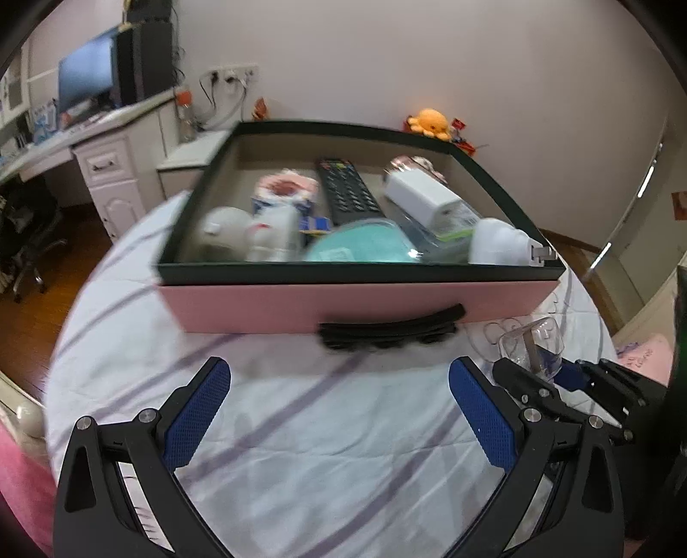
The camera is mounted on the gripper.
<question>In terms of distance from the camera, does the spot at pixel (546, 234) exceed the spot at pixel (179, 296)?</question>
<answer>Yes.</answer>
<question>Which is the more faraway one, the spot at pixel (374, 293) or the spot at pixel (518, 432)? Reply in plain English.</question>
<answer>The spot at pixel (374, 293) is further.</answer>
<question>depth from camera for the spot at pixel (489, 287)
Measure in cm. Reply in plain English.</question>
<answer>Its depth is about 14.8 cm.</answer>
<question>Note to self: check how much farther the spot at pixel (347, 251) is from the camera than the spot at pixel (351, 507). Measure in cm. Reply in plain English.</question>
<answer>About 6.5 cm further away.</answer>
